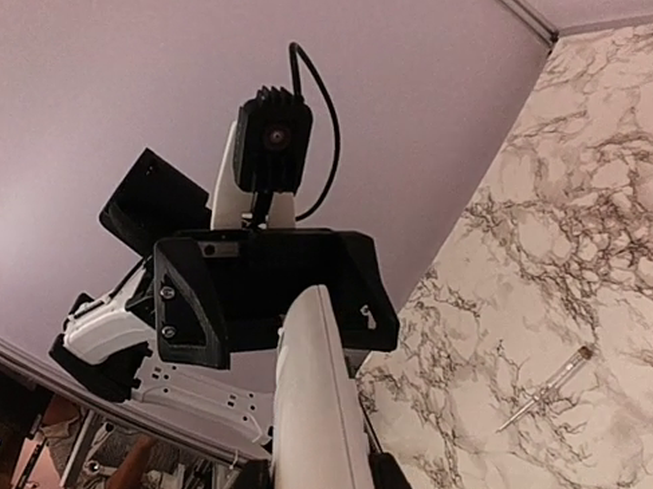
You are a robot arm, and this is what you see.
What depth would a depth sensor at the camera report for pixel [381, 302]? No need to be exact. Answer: 217mm
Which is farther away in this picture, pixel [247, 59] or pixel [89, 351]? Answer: pixel [247, 59]
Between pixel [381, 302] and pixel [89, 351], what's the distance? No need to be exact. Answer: 411mm
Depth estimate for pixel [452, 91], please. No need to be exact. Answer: 752mm
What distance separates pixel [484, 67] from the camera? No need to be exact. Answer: 752mm
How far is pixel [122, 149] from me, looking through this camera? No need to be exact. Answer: 678mm
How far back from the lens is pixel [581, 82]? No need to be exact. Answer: 583mm
